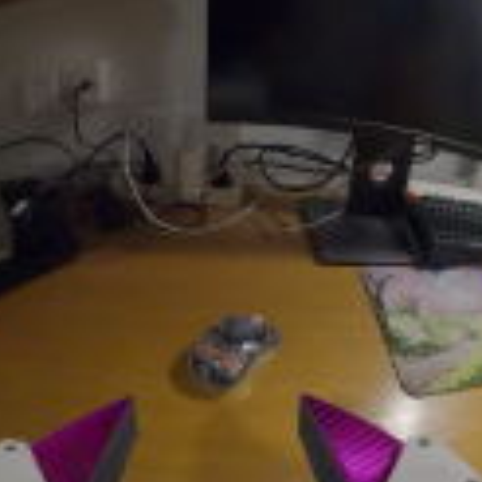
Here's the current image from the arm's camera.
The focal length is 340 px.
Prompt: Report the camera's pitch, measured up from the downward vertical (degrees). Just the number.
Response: 57

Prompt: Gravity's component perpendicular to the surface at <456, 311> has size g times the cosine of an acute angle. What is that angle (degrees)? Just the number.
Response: 1

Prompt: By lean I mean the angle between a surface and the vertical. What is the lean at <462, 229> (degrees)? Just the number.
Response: 76

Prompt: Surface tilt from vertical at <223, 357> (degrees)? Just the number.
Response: 78

